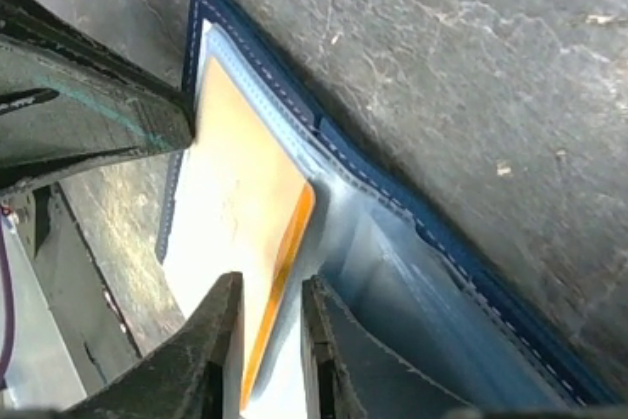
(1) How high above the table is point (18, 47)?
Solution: 4.5 centimetres
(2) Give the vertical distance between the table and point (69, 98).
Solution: 3.4 centimetres
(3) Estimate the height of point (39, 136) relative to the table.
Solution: 4.1 centimetres
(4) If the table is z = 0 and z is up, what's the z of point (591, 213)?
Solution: 0.0 centimetres
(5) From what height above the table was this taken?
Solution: 8.5 centimetres
